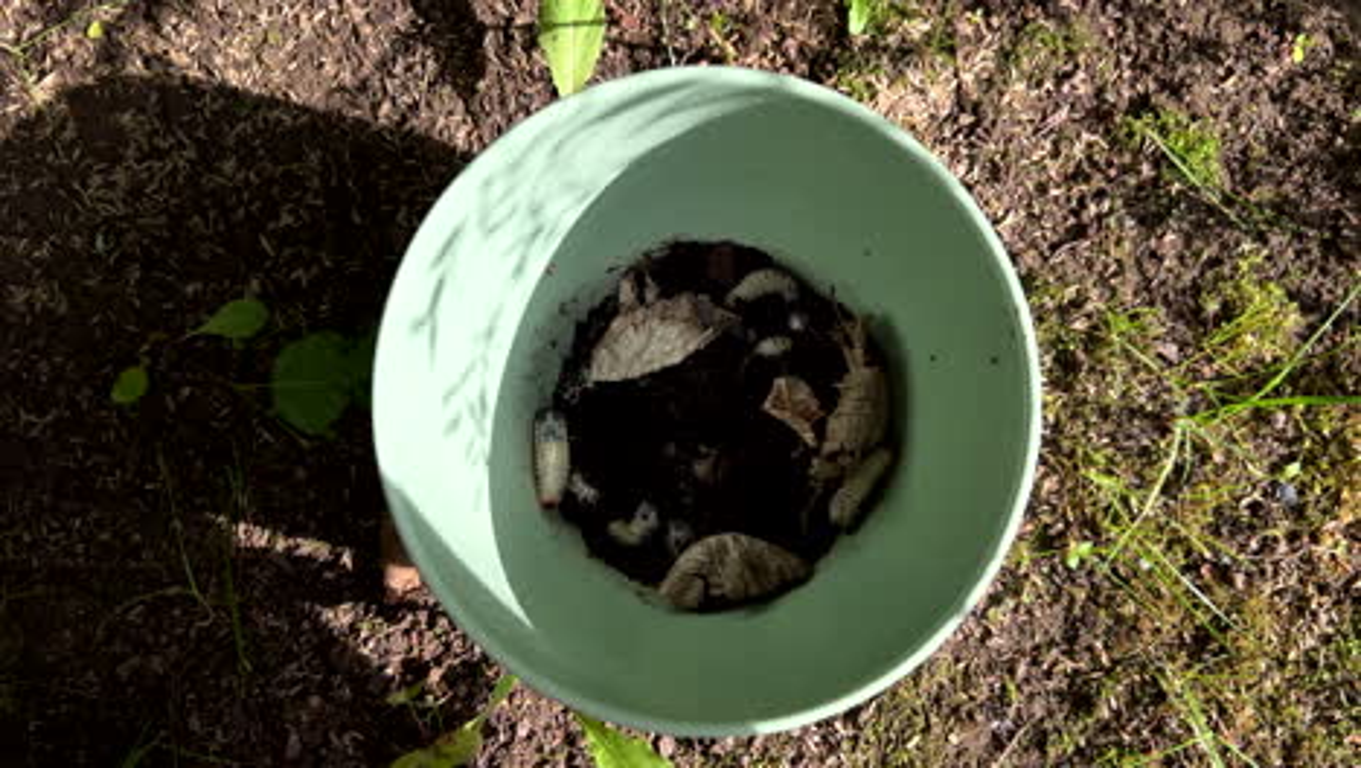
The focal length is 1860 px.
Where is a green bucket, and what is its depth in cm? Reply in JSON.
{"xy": [530, 312], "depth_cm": 63.0}
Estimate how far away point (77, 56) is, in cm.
68.5
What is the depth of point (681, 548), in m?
0.629
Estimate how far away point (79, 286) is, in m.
0.683
